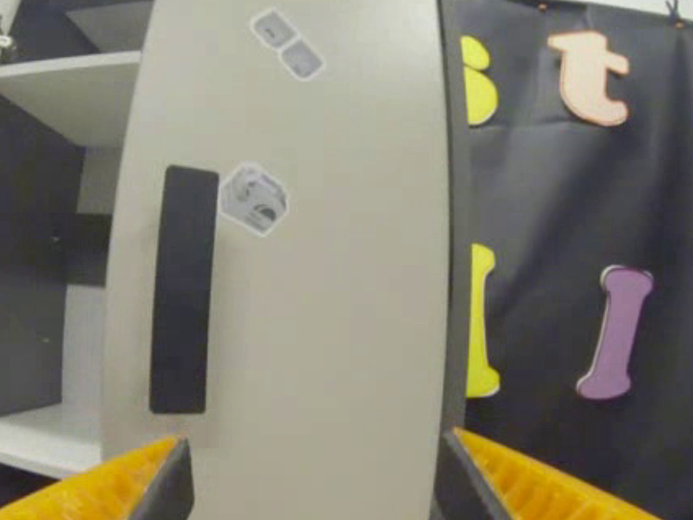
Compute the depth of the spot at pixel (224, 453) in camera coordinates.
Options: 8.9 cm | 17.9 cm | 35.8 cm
35.8 cm
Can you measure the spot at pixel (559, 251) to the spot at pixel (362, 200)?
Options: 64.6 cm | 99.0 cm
64.6 cm
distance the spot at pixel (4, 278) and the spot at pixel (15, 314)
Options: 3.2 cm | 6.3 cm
6.3 cm
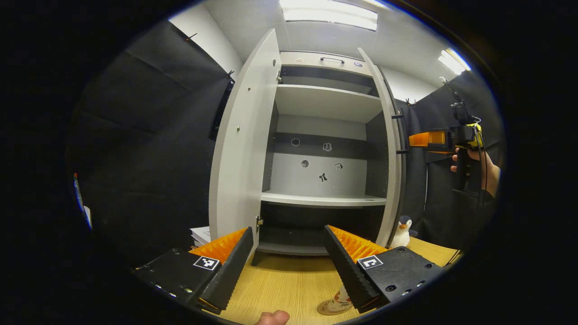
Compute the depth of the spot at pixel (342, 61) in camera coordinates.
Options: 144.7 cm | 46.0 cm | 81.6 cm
46.0 cm
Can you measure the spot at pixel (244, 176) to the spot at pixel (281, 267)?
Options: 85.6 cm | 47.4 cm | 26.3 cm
47.4 cm
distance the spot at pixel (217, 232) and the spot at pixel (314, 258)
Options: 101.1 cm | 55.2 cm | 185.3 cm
55.2 cm
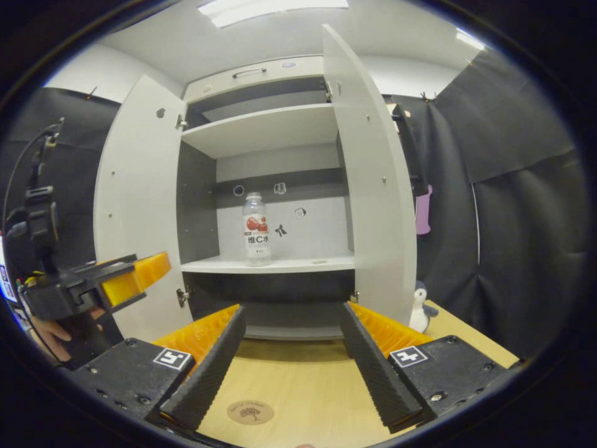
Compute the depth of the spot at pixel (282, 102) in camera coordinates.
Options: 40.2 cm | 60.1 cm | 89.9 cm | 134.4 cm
60.1 cm
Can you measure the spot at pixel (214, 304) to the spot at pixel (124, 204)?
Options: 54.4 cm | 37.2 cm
54.4 cm
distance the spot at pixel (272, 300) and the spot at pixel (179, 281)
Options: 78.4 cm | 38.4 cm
38.4 cm
